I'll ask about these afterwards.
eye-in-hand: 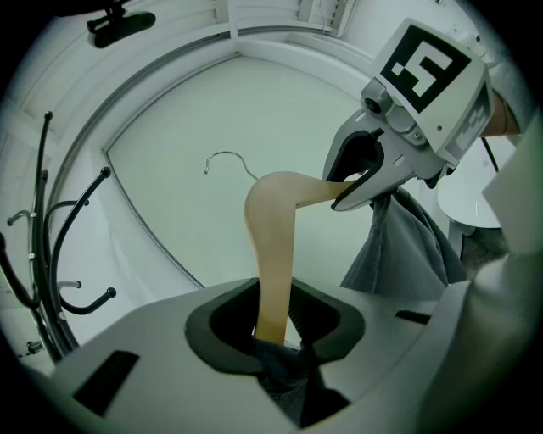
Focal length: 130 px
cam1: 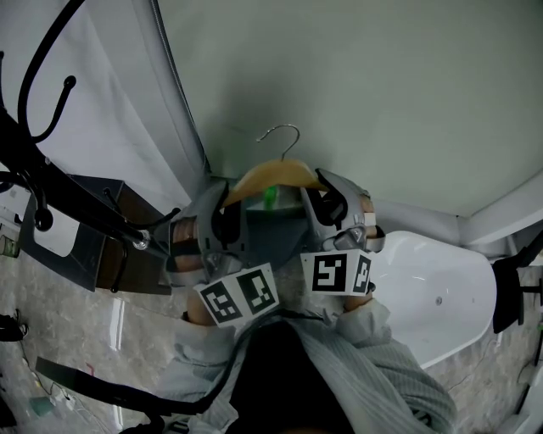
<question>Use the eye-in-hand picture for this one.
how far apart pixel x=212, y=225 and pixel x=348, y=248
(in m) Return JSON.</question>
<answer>{"result_m": 0.54}</answer>
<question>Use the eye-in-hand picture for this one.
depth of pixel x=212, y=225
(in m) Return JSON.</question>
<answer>{"result_m": 0.45}</answer>
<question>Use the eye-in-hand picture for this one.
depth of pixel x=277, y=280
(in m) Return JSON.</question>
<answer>{"result_m": 0.09}</answer>
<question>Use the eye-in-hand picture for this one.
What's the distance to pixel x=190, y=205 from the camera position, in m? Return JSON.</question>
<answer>{"result_m": 0.46}</answer>
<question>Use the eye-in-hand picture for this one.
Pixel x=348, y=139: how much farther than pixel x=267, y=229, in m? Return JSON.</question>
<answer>{"result_m": 0.03}</answer>
